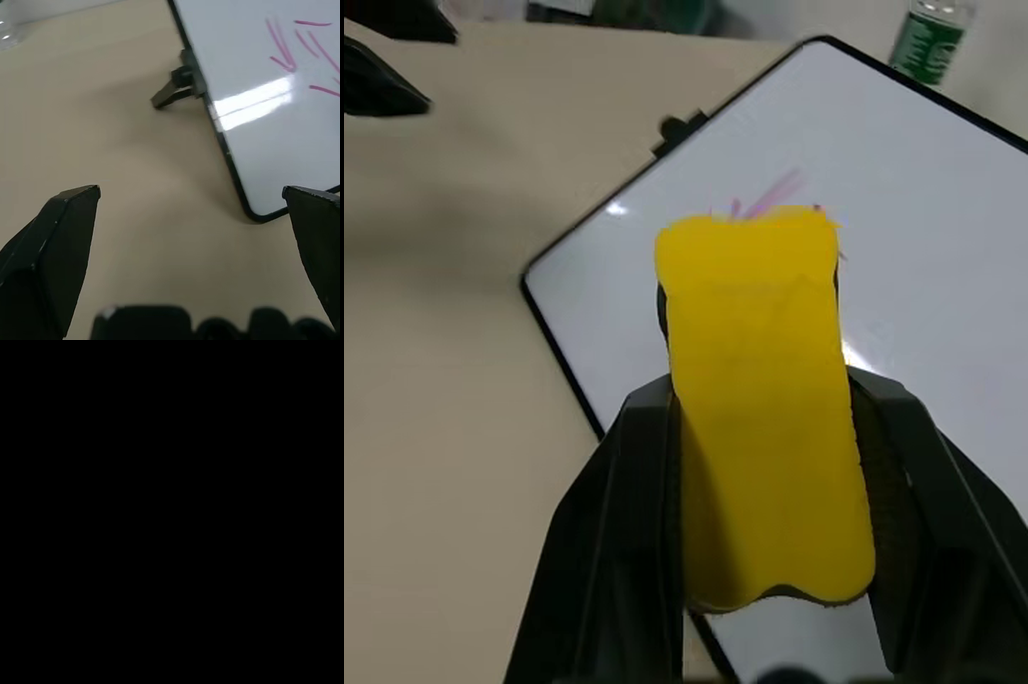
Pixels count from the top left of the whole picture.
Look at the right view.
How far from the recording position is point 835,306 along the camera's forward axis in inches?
3.58

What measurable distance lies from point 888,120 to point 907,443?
214 mm

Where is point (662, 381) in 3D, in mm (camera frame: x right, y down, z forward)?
(-4, 6, 94)

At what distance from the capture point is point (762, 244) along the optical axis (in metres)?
0.096

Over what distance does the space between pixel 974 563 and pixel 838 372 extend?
3.3cm

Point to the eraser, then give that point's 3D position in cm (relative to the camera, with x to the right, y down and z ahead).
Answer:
(766, 406), at (1.2, 1.0, 8.4)

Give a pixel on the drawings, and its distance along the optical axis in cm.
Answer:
(771, 198), 24.6 cm

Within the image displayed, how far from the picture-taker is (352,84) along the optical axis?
203 mm

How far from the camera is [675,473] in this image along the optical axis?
7.3 cm

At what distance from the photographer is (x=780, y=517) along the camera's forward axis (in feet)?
0.256

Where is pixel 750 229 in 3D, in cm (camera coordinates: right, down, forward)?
(1.1, -1.9, 9.8)

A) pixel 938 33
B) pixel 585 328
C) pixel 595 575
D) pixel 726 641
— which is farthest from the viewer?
pixel 938 33

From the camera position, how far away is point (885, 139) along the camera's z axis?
9.45 inches

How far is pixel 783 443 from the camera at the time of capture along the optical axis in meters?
0.081

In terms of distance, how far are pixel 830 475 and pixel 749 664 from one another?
12.0 centimetres

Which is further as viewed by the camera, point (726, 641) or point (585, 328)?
point (585, 328)

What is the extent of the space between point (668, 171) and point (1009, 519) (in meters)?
0.244

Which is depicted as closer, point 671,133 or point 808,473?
point 808,473

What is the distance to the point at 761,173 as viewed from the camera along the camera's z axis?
0.255 metres
